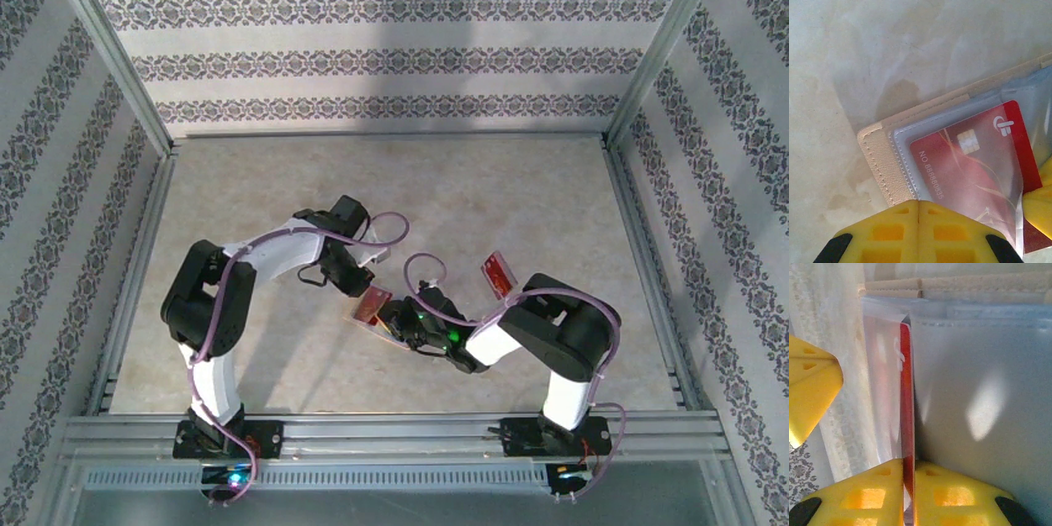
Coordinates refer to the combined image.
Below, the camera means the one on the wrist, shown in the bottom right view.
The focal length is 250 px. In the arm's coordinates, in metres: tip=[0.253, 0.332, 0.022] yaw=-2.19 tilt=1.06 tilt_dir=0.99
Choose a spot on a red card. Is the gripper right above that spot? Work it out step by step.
Red card: at (907, 402)
Spot straight below the gripper: (941, 457)
Error right in the image ≈ -0.011 m
Error up in the image ≈ 0.023 m
Image right, in the arm's axes = (cos(yaw), sin(yaw)) = (cos(-2.19), sin(-2.19)) = (-0.580, -0.814)
Image up, in the arm's axes = (-sin(yaw), cos(yaw)) = (0.814, -0.580)
Move = error right × image right + error up × image up = -0.011 × (-0.580, -0.814) + 0.023 × (0.814, -0.580) = (0.025, -0.004) m
Target = tip + move = (0.253, 0.332) + (0.025, -0.004) = (0.278, 0.328) m
Length of the move = √(0.025² + (-0.004)²) = 0.025 m
Lined up (within 0.02 m)? 0.025 ≥ 0.02, so no
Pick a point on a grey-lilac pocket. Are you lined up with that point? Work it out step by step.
Grey-lilac pocket: at (1002, 415)
Spot straight below the gripper: (941, 457)
Error right in the image ≈ 0.025 m
Error up in the image ≈ 0.036 m
Image right, in the arm's axes = (cos(yaw), sin(yaw)) = (cos(-2.19), sin(-2.19)) = (-0.580, -0.814)
Image up, in the arm's axes = (-sin(yaw), cos(yaw)) = (0.814, -0.580)
Move = error right × image right + error up × image up = 0.025 × (-0.580, -0.814) + 0.036 × (0.814, -0.580) = (0.015, -0.041) m
Target = tip + move = (0.253, 0.332) + (0.015, -0.041) = (0.268, 0.291) m
Length of the move = √(0.015² + (-0.041)²) = 0.044 m
Lined up (within 0.02 m)? 0.044 ≥ 0.02, so no
